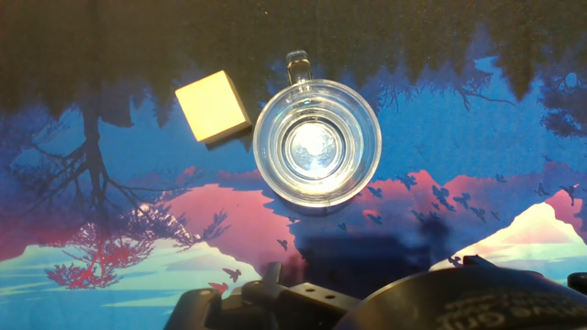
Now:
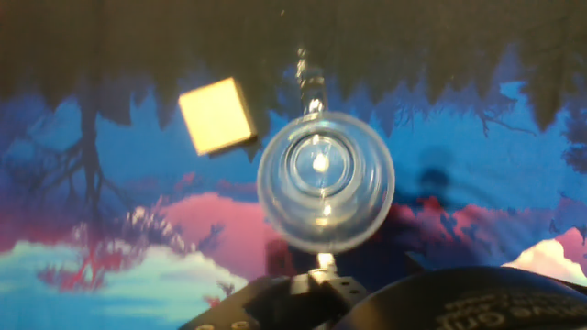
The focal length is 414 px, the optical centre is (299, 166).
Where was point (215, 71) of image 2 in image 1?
[207, 69]
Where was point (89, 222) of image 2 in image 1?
[96, 220]
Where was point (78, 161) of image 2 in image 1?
[83, 163]
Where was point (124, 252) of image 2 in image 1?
[131, 247]
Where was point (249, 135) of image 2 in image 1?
[243, 122]
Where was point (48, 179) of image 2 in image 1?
[55, 182]
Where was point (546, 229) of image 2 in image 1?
[535, 193]
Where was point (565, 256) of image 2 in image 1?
[556, 217]
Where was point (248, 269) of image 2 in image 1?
[252, 254]
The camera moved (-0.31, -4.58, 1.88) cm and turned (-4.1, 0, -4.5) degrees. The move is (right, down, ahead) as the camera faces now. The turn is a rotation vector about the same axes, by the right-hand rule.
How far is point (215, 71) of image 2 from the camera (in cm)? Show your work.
Match in image 1: (207, 69)
Lens distortion: small
Without the rotation = (207, 69) rotated by (4.1, 0, 4.5) degrees = (214, 30)
Shift in y = 30 - 71 = -41 px
Pixels from centre = 30 - 166 = -136 px
Depth = (focal length * move down - pixels from centre * move ahead) / shift = (414 * (-4.58) - (-136) * 1.88) / (-41) = (-1896.12 - (-255.68)) / (-41) = -1640.44 / (-41) = 40.0 cm
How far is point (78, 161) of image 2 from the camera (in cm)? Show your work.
Match in image 1: (83, 163)
Lens distortion: small
Without the rotation = (83, 163) rotated by (4.1, 0, 4.5) degrees = (84, 116)
Shift in y = 116 - 161 = -45 px
Pixels from centre = 116 - 166 = -50 px
Depth = (focal length * move down - pixels from centre * move ahead) / shift = (414 * (-4.58) - (-50) * 1.88) / (-45) = (-1896.12 - (-94)) / (-45) = -1802.12 / (-45) = 40.0 cm
